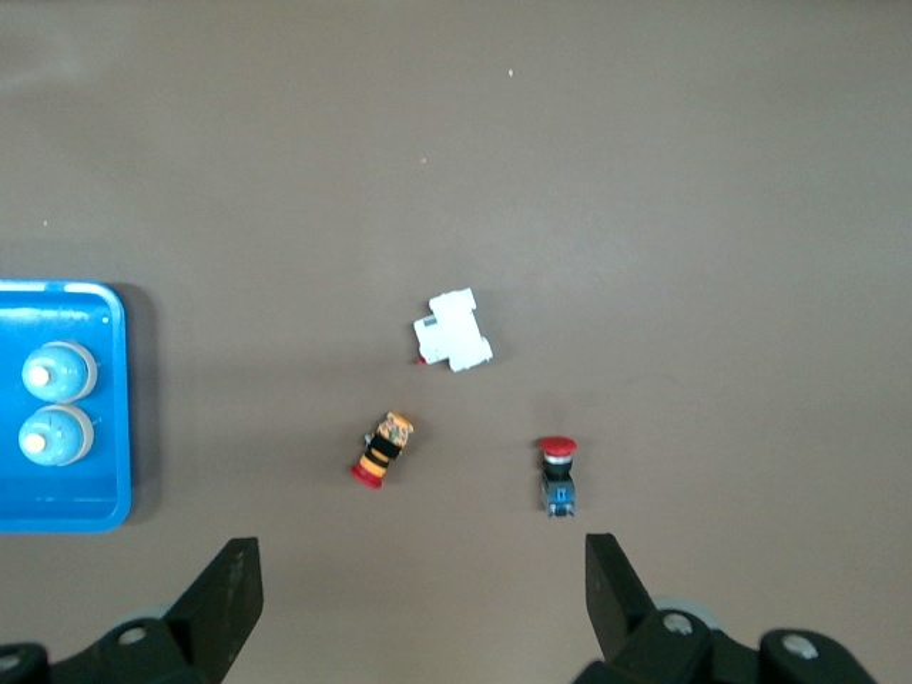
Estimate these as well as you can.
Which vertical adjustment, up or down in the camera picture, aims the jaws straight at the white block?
up
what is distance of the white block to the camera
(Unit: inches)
22.0 inches
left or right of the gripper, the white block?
right
